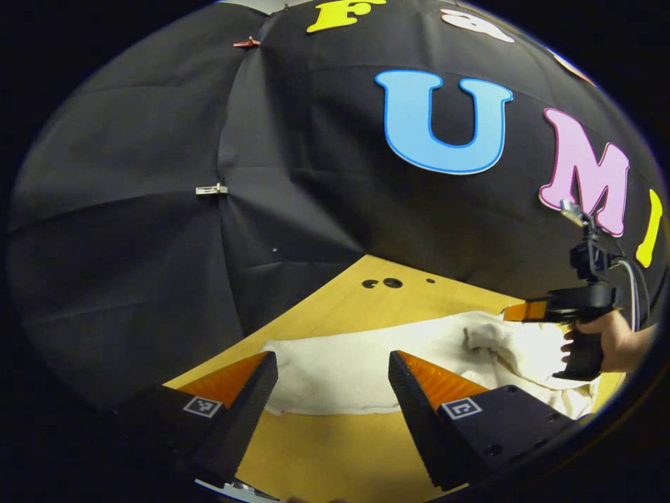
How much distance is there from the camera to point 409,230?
0.587 m

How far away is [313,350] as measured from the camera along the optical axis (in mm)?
309

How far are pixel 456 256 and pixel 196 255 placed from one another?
728mm

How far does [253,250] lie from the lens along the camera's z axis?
65.2 cm

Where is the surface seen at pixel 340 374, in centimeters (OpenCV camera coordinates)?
(0.8, 19.6, 27.0)

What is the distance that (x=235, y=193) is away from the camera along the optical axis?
590 millimetres

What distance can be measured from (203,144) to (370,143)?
47.0cm

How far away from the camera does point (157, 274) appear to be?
1.480ft

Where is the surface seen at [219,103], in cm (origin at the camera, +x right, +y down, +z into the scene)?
(-35.6, -52.4, 47.2)

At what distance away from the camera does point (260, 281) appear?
673 millimetres

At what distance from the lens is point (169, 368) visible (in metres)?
0.454

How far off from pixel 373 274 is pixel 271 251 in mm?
316

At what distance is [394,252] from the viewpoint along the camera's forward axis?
650mm

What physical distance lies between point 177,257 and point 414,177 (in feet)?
2.164

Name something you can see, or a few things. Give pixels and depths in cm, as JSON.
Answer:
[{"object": "outstretched sleeve", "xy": [336, 374], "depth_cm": 27.1}, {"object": "small clip", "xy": [211, 188], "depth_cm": 55.2}]

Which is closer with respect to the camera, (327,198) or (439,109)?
(439,109)

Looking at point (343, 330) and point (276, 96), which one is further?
point (276, 96)

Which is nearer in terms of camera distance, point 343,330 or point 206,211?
point 343,330
